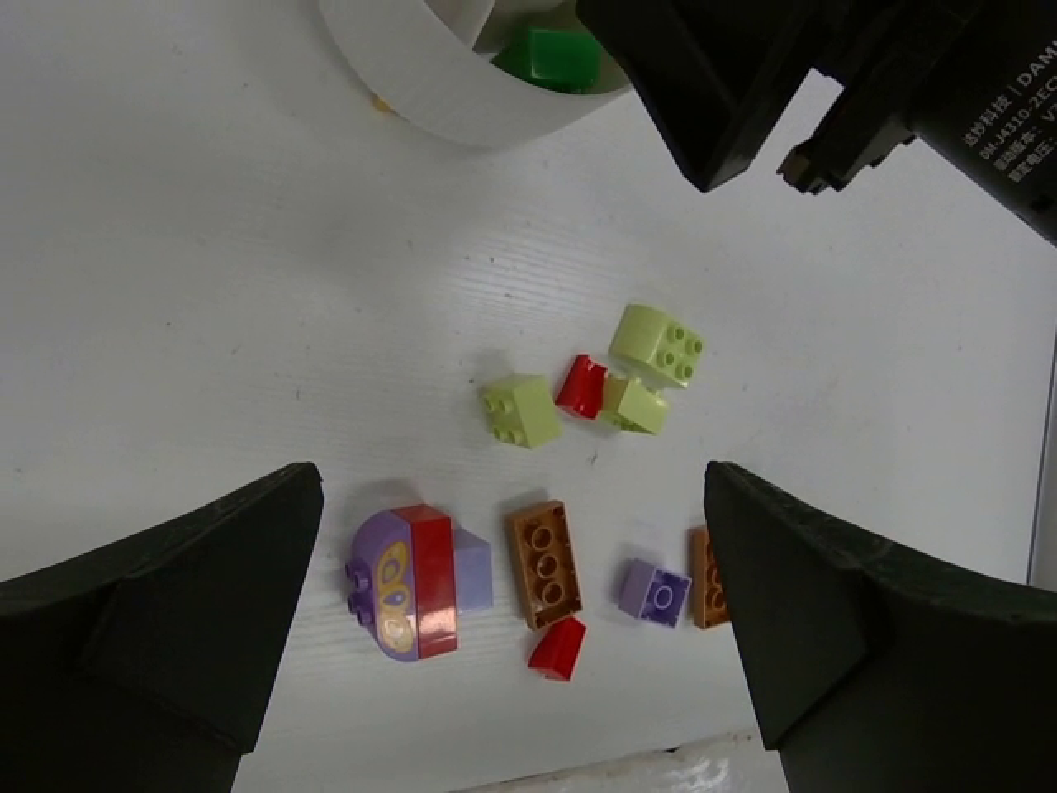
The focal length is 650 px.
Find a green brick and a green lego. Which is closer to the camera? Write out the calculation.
Green brick: pixel (636, 408), depth ≈ 34.5 cm
Green lego: pixel (519, 405), depth ≈ 31.0 cm
Compare the depths: 31.0 < 34.5
Closer to the camera: green lego
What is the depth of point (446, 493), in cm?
32.6
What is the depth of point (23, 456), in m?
0.239
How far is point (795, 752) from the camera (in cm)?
10.1
